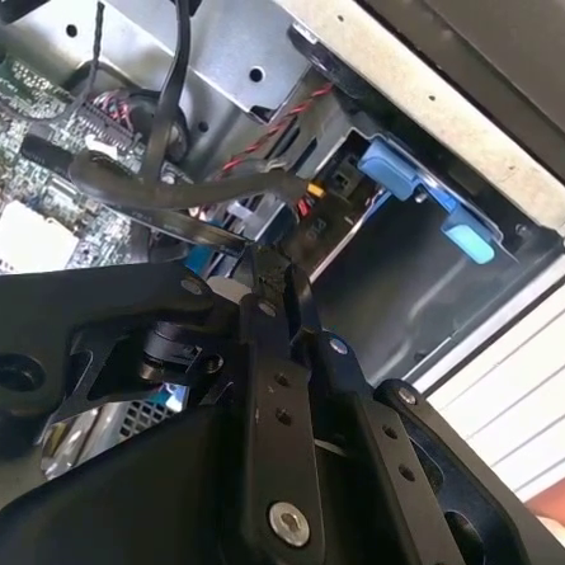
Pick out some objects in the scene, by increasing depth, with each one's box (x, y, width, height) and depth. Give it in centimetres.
1. blue plastic latch: [358, 140, 62, 61], 13.6 cm
2. blue plastic latch: [442, 207, 53, 57], 14.1 cm
3. black cable: [140, 0, 52, 182], 17.2 cm

